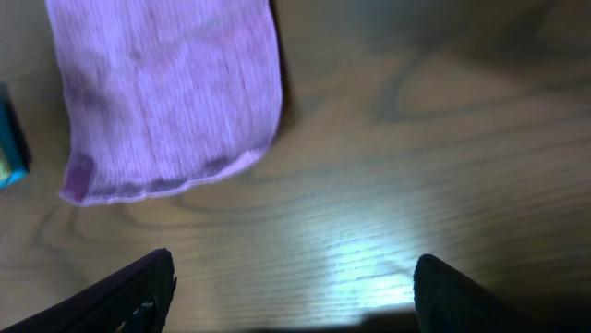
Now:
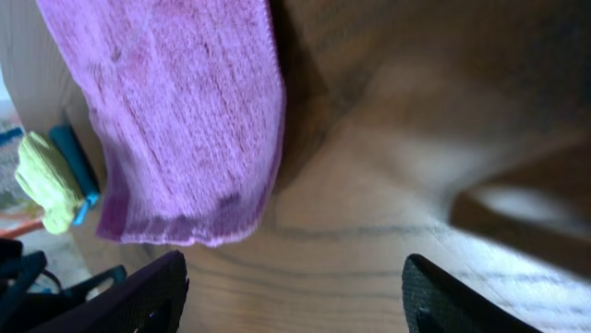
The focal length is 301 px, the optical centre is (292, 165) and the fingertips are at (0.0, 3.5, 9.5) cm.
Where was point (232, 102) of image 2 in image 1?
[238, 100]
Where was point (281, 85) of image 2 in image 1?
[278, 93]
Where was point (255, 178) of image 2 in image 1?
[246, 145]
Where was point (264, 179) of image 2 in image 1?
[257, 145]
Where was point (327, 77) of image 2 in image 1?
[301, 95]
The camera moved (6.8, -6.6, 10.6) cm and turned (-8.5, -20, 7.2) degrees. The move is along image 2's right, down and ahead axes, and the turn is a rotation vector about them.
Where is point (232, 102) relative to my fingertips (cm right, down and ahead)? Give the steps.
Match in image 1: (238, 100)
Lens distortion: small
Without the rotation = (238, 100) rotated by (8.5, 20, -7.2) degrees = (333, 53)
Parallax in x = 333 - 232 = 101 px
Pixels from centre = 333 - 292 = 41 px
Depth = (focal length · move right - pixels from centre · move ahead) / parallax = (301 · 6.8 - 41 · 10.6) / 101 = (2046.8 - 434.6) / 101 = 1612.2 / 101 = 16.0 cm
Right of the camera = (x - centre x) · depth / focal length = (232 - 292) · 16.0 / 301 = -3.2 cm
Down from the camera = (y - centre y) · depth / focal length = (102 - 165) · 16.0 / 301 = -3.3 cm
Offset = (right, down, depth) - fingertips = (-3.2, -3.3, 16.0) - (0.0, 3.5, 9.5) = (-3.2, -6.8, 6.5) cm
Between the fingers? no
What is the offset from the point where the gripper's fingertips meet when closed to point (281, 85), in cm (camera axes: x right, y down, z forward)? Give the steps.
Match in image 1: (278, 93)
Lens distortion: small
Without the rotation = (278, 93) rotated by (8.5, 20, -7.2) degrees = (375, 35)
Parallax in x = 375 - 281 = 94 px
Pixels from centre = 375 - 292 = 83 px
Depth = (focal length · move right - pixels from centre · move ahead) / parallax = (301 · 6.8 - 83 · 10.6) / 94 = (2046.8 - 879.8) / 94 = 1167 / 94 = 12.4 cm
Right of the camera = (x - centre x) · depth / focal length = (281 - 292) · 12.4 / 301 = -0.5 cm
Down from the camera = (y - centre y) · depth / focal length = (85 - 165) · 12.4 / 301 = -3.3 cm
Offset = (right, down, depth) - fingertips = (-0.5, -3.3, 12.4) - (0.0, 3.5, 9.5) = (-0.5, -6.8, 2.9) cm
Between the fingers? no
